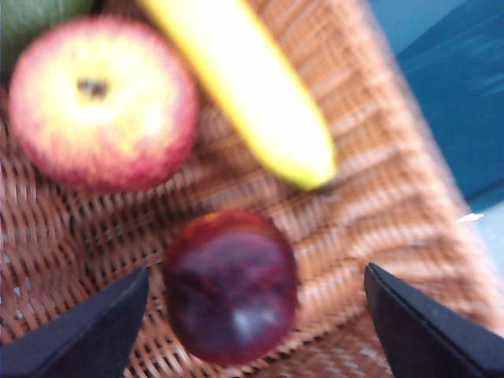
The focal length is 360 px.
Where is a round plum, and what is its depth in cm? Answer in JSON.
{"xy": [230, 285], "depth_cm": 12.8}
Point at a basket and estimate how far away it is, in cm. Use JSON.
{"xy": [378, 198], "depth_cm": 17.2}
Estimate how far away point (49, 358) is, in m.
0.073
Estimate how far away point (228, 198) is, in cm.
19.2
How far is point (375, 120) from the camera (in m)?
0.160
